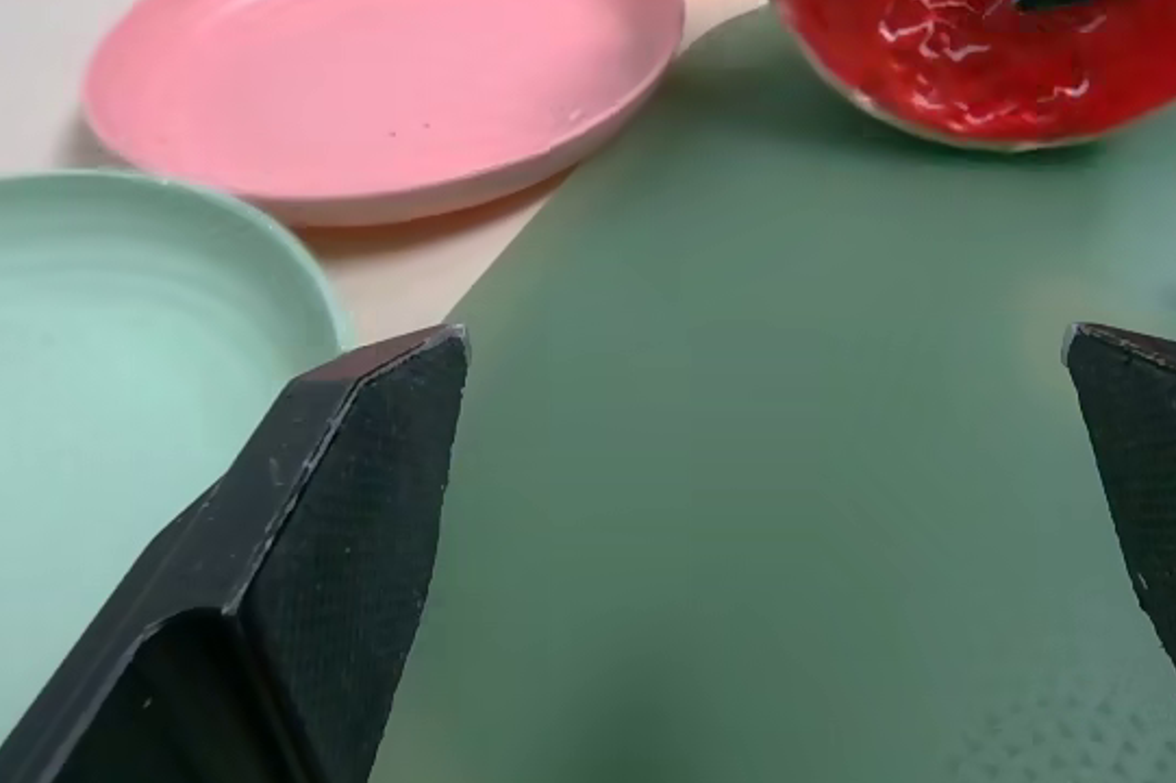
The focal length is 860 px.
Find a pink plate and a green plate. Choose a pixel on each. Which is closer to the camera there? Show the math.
Pink plate: at (372, 68), depth: about 30.1 cm
Green plate: at (159, 307), depth: about 21.6 cm
Comparison: 21.6 < 30.1
Closer to the camera: green plate
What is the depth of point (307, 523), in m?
0.064
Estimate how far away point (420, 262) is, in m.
0.237
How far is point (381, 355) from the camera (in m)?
0.084
